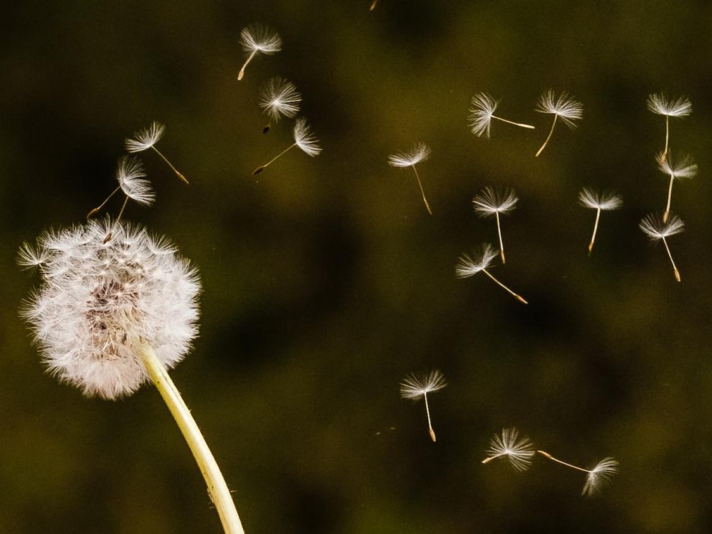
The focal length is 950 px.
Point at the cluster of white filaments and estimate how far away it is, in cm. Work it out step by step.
Location: (109, 304)
Edge pixels: (22, 247), (184, 354)
Span in the image = sqrt((184 - 22)^2 + (354 - 247)^2) = 194 px
Actual span ≈ 4.0 cm
Depth = focal length * actual span / span in the image = 950 * 4.0 / 194 = 19.6 cm
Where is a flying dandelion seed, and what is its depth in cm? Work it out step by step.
Location: (591, 474)
Edge pixels: (537, 451), (610, 477)
Span in the image = sqrt((610 - 537)^2 + (477 - 451)^2) = 77 px
Actual span ≈ 1.9 cm
Depth = focal length * actual span / span in the image = 950 * 1.9 / 77 = 23.4 cm
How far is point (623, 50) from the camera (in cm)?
22.3
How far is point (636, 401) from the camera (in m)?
0.226
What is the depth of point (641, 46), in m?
0.223
